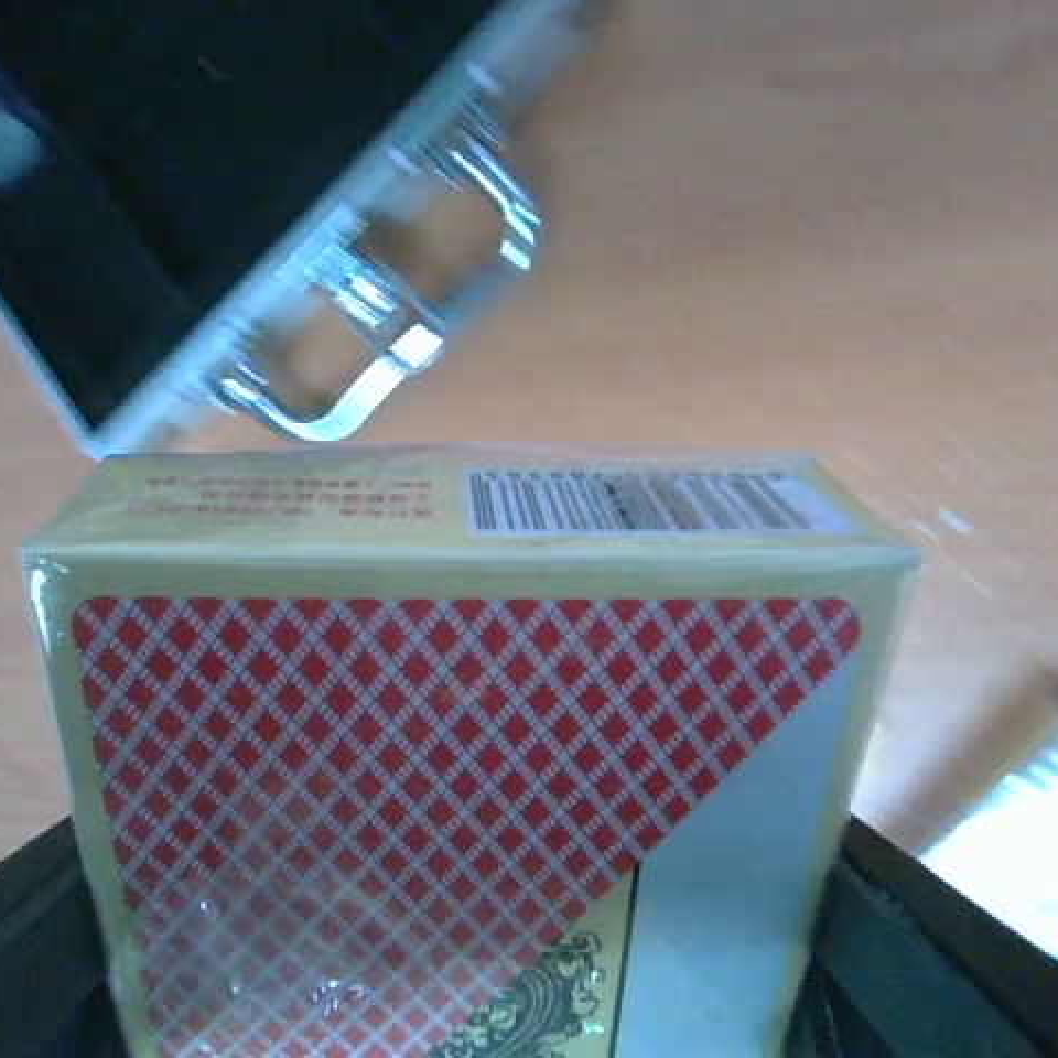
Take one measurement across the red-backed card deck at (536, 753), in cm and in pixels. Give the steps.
Real span ≈ 6.1 cm
Opposite edges: (67, 753), (858, 753)
Apparent span = 858 − 67 = 791 px
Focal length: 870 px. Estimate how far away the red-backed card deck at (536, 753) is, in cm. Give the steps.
Depth = focal length × real span ÷ apparent span = 870 × 6.1 ÷ 791 = 6.7 cm
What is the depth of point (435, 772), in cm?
6.5
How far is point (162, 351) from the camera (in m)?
0.266
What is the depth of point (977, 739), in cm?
22.4
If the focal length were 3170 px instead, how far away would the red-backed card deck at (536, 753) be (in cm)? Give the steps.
Depth = focal length × real span ÷ apparent span = 3170 × 6.1 ÷ 791 = 24.4 cm
